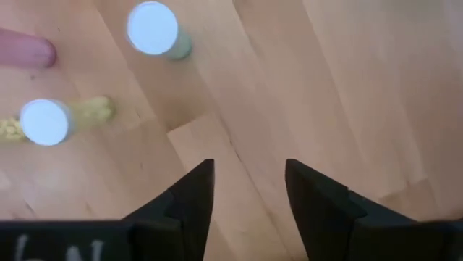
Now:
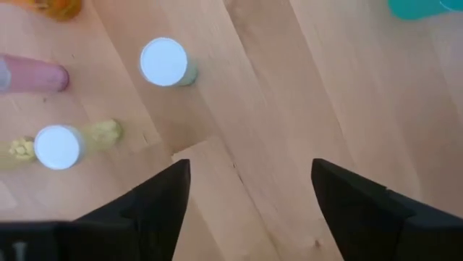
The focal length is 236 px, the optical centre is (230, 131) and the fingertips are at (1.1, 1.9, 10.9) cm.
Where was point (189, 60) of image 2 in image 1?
[181, 29]
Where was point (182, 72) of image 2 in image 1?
[173, 39]
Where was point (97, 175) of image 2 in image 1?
[90, 153]
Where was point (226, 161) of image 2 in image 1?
[222, 138]
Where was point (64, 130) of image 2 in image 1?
[50, 104]
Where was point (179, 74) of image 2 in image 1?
[169, 42]
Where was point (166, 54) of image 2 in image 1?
[155, 19]
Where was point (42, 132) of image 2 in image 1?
[28, 105]
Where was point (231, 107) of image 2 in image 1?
[227, 82]
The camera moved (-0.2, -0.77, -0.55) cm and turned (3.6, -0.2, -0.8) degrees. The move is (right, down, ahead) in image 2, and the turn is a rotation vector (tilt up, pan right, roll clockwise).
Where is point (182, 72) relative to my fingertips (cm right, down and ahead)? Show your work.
Match in image 1: (173, 39)
Lens distortion: small
With the camera's turn undone = (173, 39) rotated by (-3.6, 0.2, 0.8) degrees = (176, 55)
Disparity in y = 55 − 72 = -17 px
Pixels from centre = 55 − 131 = -76 px
Depth = (focal length × move down − pixels from centre × move ahead) / disparity = (236 × (-0.77) − (-76) × (-0.55)) / (-17) = (-181.72 − 41.8) / (-17) = -223.52 / (-17) = 13.1 cm
Right of the camera = (x − centre x) × depth / focal length = (182 − 230) × 13.1 / 236 = -2.7 cm
Down from the camera = (y − centre y) × depth / focal length = (72 − 131) × 13.1 / 236 = -3.3 cm
Offset = (right, down, depth) − fingertips = (-2.7, -3.3, 13.1) − (1.1, 1.9, 10.9) = (-3.8, -5.2, 2.2) cm
Is that point where the fingertips would close? no
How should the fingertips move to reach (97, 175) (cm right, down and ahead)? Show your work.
Match in image 1: (90, 153)
Lens distortion: small
With the camera's turn undone = (90, 153) rotated by (-3.6, 0.2, 0.8) degrees = (90, 166)
Disparity in y = 166 − 175 = -9 px, too small to triangulate
Depth by eye ≈ 20.0 cm
Right of the camera = (x − centre x) × depth / focal length = (97 − 230) × 20.0 / 236 = -11.3 cm
Down from the camera = (y − centre y) × depth / focal length = (175 − 131) × 20.0 / 236 = 3.7 cm
Offset = (right, down, depth) − fingertips = (-11.3, 3.7, 20.0) − (1.1, 1.9, 10.9) = (-12.4, 1.8, 9.1) cm
Is that point where the fingertips would close? no
